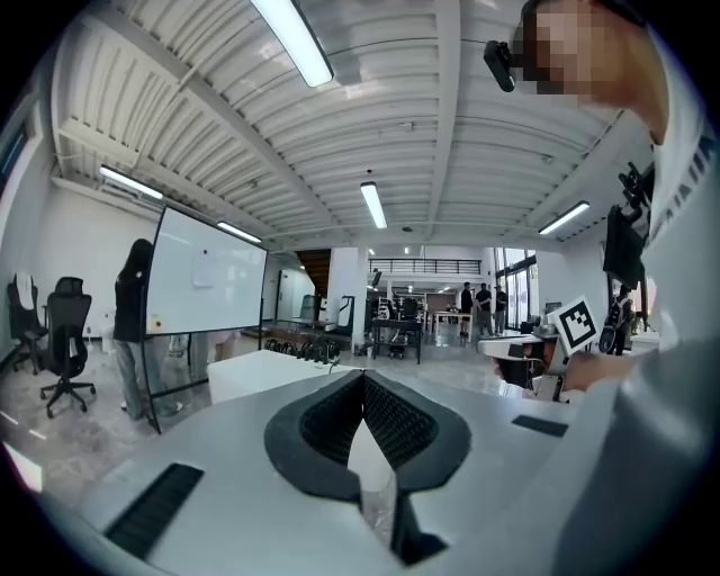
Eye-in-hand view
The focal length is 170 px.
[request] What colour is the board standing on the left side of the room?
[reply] White
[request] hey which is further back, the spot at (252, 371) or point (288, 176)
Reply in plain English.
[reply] Probably point (288, 176).
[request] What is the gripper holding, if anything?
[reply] Nothing
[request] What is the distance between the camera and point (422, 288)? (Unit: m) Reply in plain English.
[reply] The depth is 6.39 m.
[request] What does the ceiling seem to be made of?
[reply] Corrugated metal
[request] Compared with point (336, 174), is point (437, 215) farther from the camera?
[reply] yes
